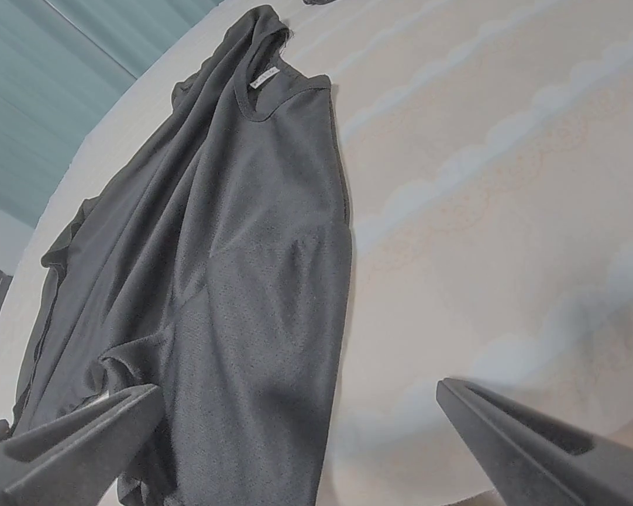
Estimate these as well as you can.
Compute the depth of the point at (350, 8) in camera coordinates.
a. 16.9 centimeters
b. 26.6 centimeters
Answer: b
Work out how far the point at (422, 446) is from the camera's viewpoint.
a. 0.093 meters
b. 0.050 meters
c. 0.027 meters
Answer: a
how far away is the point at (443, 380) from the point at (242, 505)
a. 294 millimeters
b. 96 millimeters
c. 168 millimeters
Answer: b
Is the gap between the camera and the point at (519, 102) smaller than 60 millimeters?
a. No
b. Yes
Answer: a
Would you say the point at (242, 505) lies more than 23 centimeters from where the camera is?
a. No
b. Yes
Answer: a
